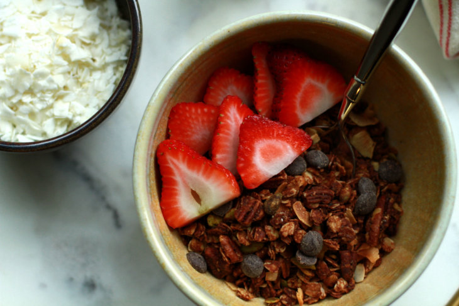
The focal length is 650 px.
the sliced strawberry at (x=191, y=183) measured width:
0.030 metres
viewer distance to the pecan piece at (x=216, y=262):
0.275 metres
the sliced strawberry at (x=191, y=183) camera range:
0.273 metres
